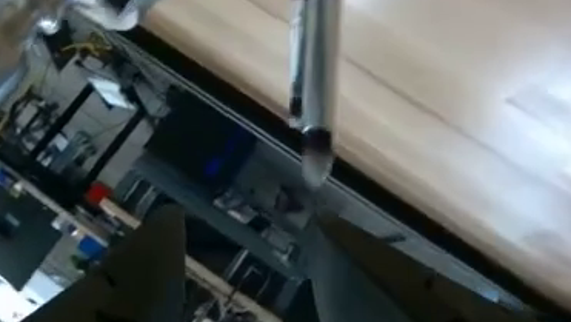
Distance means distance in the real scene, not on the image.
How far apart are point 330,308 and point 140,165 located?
2.632 meters

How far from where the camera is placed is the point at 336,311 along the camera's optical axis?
0.092 m

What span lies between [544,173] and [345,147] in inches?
5.98

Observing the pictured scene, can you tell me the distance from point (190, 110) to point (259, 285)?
1.057 metres

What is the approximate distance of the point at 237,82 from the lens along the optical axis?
43.6 cm

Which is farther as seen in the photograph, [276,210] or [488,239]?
[276,210]

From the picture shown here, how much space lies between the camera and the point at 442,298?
0.238ft

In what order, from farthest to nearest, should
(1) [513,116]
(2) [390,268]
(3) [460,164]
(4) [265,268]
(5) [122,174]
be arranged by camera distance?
(5) [122,174] → (4) [265,268] → (3) [460,164] → (1) [513,116] → (2) [390,268]

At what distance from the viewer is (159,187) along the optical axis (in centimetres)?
264.2

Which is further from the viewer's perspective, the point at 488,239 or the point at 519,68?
the point at 488,239

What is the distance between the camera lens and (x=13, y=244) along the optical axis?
3.298m

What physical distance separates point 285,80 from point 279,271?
255.7 cm

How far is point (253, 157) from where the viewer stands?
297.0 cm

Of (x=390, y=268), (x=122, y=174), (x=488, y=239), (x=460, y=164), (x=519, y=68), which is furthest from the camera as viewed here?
(x=122, y=174)

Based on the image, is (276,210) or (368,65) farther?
(276,210)

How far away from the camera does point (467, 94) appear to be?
29.1 cm

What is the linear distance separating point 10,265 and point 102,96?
136.6 centimetres

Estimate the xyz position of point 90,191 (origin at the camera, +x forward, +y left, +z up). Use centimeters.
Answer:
(318.0, 130.4, -20.8)

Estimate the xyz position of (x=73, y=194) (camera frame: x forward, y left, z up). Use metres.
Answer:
(3.167, 1.418, -0.229)

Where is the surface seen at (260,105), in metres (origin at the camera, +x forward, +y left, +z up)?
(0.448, 0.024, 0.050)

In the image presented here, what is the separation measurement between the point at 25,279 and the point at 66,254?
325 millimetres

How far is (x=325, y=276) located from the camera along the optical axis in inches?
3.80

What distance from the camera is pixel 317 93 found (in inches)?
5.84
